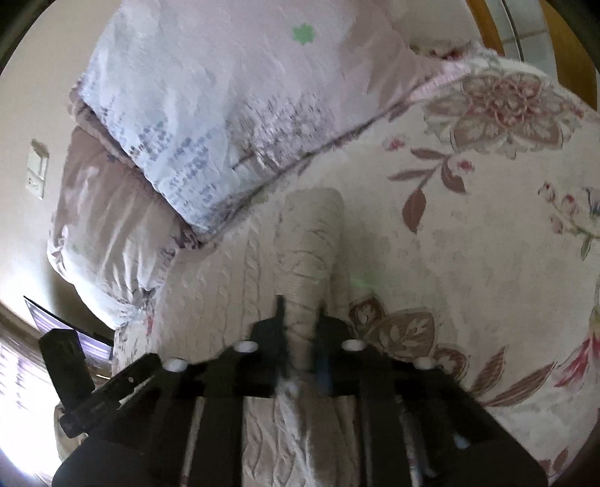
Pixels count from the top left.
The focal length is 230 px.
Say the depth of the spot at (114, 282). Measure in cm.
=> 36.0 cm
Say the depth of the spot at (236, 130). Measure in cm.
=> 23.2 cm
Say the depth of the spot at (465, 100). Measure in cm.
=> 16.6 cm
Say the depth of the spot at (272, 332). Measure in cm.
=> 9.6 cm
